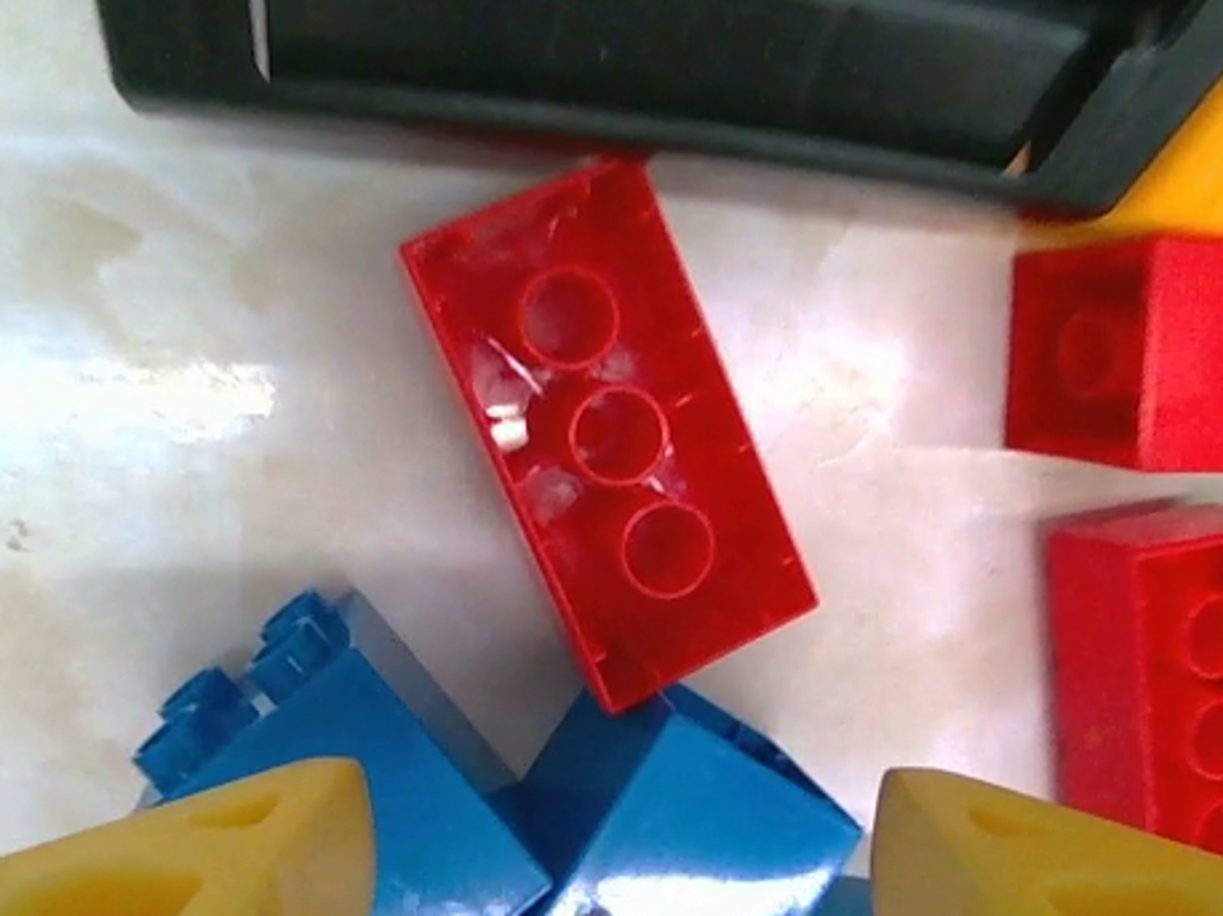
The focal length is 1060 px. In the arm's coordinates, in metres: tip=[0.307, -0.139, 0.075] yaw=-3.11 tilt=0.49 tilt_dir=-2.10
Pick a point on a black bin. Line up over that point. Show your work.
Black bin: at (660, 9)
Going straight down, the gripper lands at: (508, 649)
Error right in the image ≈ 0.009 m
Error up in the image ≈ 0.078 m
Image right, in the arm's axes = (cos(yaw), sin(yaw)) = (cos(-3.11), sin(-3.11)) = (-1.000, -0.032)
Image up, in the arm's axes = (-sin(yaw), cos(yaw)) = (0.032, -1.000)
Move = error right * image right + error up * image up = 0.009 * (-1.000, -0.032) + 0.078 * (0.032, -1.000) = (-0.007, -0.078) m
Target = tip + move = (0.307, -0.139) + (-0.007, -0.078) = (0.300, -0.217) m
Length of the move = sqrt((-0.007)^2 + (-0.078)^2) = 0.078 m
Lined up before moving (within 0.02 m)? 0.078 >= 0.02, so no
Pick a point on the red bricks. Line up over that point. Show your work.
Red bricks: at (610, 466)
Going straight down, the gripper lands at: (508, 649)
Error right in the image ≈ 0.010 m
Error up in the image ≈ 0.028 m
Image right, in the arm's axes = (cos(yaw), sin(yaw)) = (cos(-3.11), sin(-3.11)) = (-1.000, -0.032)
Image up, in the arm's axes = (-sin(yaw), cos(yaw)) = (0.032, -1.000)
Move = error right * image right + error up * image up = 0.010 * (-1.000, -0.032) + 0.028 * (0.032, -1.000) = (-0.009, -0.028) m
Target = tip + move = (0.307, -0.139) + (-0.009, -0.028) = (0.298, -0.167) m
Length of the move = sqrt((-0.009)^2 + (-0.028)^2) = 0.029 m
Lined up before moving (within 0.02 m)? 0.029 >= 0.02, so no
